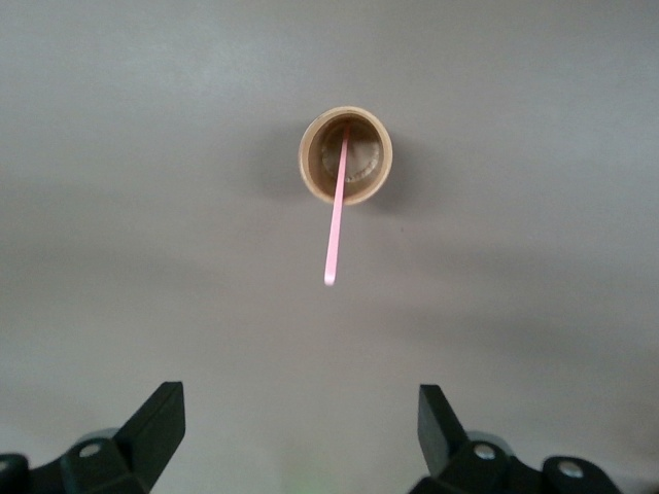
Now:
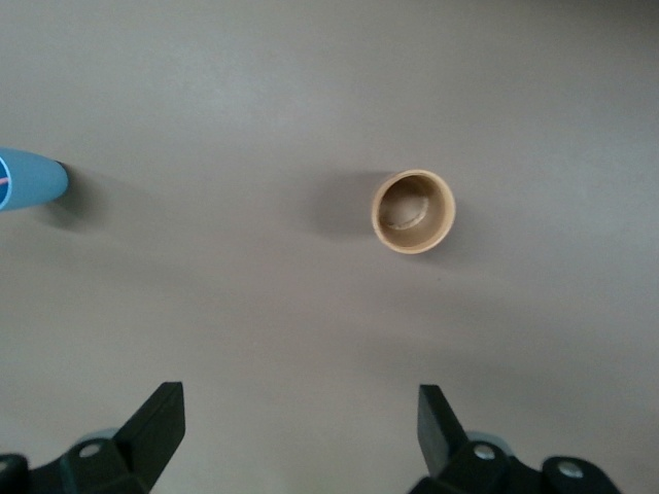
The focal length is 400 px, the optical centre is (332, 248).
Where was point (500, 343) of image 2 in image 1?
[478, 292]
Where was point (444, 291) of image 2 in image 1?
[409, 243]
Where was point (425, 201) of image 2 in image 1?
[376, 147]
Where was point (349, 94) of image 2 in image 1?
[275, 33]
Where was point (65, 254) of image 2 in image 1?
[9, 250]
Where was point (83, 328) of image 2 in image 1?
[43, 324]
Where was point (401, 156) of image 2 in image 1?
[342, 98]
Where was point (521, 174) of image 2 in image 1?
[480, 101]
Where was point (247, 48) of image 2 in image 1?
out of view
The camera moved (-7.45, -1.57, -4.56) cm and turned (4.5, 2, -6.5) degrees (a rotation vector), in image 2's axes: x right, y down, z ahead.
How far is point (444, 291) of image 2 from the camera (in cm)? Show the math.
In image 1: (409, 243)
Lens distortion: small
Corrected for the turn = (409, 243) rotated by (-4.5, -2, 6.5) degrees = (393, 282)
Shift in x = 393 - 444 = -51 px
Pixels from centre = 393 - 332 = 61 px
Depth = (focal length * move right - pixels from centre * move ahead) / shift = (400 * (-7.45) - 61 * (-4.56)) / (-51) = (-2980 - (-278.16)) / (-51) = -2701.84 / (-51) = 53.0 cm
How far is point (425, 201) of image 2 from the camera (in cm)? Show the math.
In image 1: (376, 147)
Lens distortion: small
Corrected for the turn = (376, 147) rotated by (-4.5, -2, 6.5) degrees = (371, 185)
Shift in x = 371 - 425 = -54 px
Pixels from centre = 371 - 332 = 39 px
Depth = (focal length * move right - pixels from centre * move ahead) / shift = (400 * (-7.45) - 39 * (-4.56)) / (-54) = (-2980 - (-177.84)) / (-54) = -2802.16 / (-54) = 51.9 cm
